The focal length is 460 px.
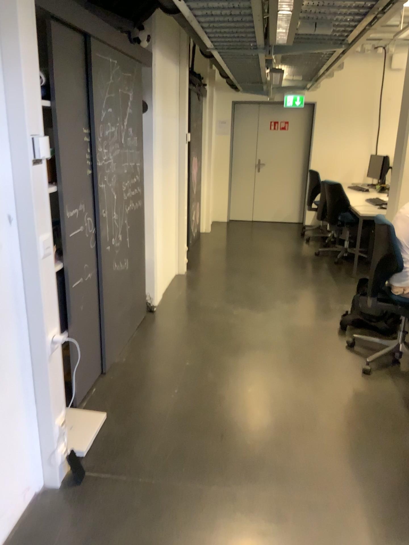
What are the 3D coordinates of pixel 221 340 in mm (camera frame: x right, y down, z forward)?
(137, 570, 3496)

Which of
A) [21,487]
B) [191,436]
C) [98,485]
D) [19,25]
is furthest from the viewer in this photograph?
[191,436]

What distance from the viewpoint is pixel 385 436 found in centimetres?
244

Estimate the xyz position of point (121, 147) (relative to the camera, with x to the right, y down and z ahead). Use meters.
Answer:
(-0.55, -0.80, 3.05)

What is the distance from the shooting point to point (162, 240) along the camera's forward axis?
4.32m

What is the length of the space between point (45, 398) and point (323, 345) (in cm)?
221

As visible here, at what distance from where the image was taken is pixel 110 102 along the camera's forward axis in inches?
110

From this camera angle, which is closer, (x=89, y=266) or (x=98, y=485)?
(x=98, y=485)

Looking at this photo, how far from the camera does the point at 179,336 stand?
11.6ft

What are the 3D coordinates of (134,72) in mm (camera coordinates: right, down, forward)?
(-487, -1364, 3195)

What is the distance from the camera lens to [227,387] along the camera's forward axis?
9.39ft

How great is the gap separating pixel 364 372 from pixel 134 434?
63.4 inches

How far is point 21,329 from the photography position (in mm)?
1778

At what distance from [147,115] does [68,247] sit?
5.50ft

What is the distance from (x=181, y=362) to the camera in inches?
124

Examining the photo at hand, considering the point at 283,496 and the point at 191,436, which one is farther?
the point at 191,436

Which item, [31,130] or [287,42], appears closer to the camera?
[31,130]

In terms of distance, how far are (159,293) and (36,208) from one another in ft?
8.71

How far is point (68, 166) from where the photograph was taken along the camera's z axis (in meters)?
2.35

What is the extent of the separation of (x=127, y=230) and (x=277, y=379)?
1.48m

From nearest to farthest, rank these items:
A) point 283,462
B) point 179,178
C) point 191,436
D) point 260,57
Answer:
point 283,462 < point 191,436 < point 260,57 < point 179,178

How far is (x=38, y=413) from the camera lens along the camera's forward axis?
1934mm

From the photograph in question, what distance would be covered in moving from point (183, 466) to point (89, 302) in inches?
41.9
